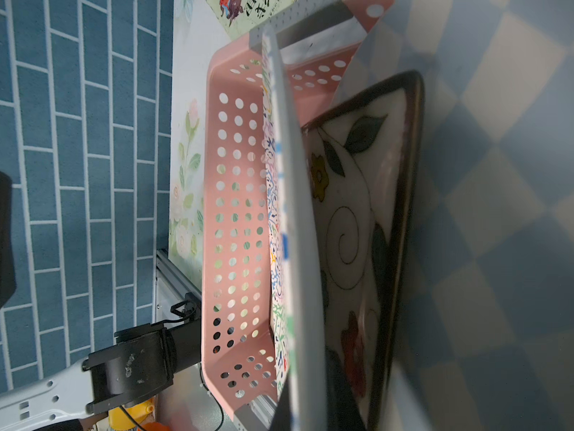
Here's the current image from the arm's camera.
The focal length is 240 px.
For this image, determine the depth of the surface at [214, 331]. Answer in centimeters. About 25.7 cm.
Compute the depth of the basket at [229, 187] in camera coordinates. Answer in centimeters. About 24.2 cm.
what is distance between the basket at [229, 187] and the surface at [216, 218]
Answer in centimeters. About 3.1 cm.
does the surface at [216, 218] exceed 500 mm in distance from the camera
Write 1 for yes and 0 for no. 0
